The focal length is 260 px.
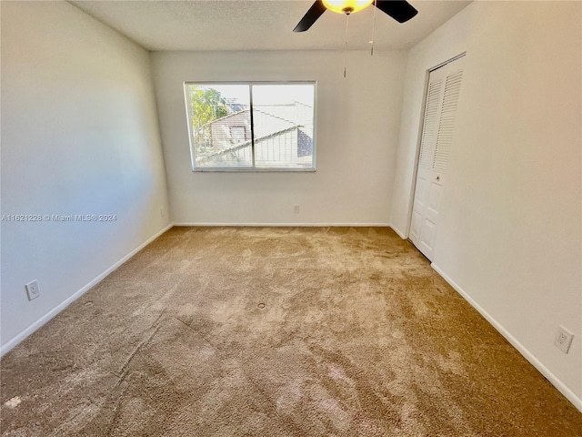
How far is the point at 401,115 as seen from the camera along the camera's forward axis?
143 inches

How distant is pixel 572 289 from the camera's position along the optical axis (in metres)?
1.38

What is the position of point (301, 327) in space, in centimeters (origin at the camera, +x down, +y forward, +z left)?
(79, 193, -8)

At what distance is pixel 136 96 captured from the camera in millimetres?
3164

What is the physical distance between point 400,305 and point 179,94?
3687 millimetres

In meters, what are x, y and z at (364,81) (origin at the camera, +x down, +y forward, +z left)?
(-1.83, 3.53, -0.98)

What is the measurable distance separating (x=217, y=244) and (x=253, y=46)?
2505 mm

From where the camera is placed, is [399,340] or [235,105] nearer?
[399,340]

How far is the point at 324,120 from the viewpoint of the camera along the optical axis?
3670 millimetres

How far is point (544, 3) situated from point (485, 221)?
4.49ft

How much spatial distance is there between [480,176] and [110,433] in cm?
282

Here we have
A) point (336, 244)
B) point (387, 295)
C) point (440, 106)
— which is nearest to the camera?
point (387, 295)

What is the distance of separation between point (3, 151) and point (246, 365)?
2.04m

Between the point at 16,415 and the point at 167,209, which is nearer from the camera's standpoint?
the point at 16,415

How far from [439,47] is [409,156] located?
3.88ft

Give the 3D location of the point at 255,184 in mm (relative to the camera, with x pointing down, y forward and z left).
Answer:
(-508, 3934, 521)

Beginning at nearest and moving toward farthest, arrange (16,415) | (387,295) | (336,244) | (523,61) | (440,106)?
(16,415) < (523,61) < (387,295) < (440,106) < (336,244)

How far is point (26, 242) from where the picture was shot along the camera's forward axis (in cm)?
184

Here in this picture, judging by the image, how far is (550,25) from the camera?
1503mm

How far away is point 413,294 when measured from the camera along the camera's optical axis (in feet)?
7.63

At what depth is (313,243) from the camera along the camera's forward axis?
345cm

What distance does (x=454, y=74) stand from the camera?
2.49 meters

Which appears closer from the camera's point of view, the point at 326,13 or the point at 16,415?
the point at 16,415
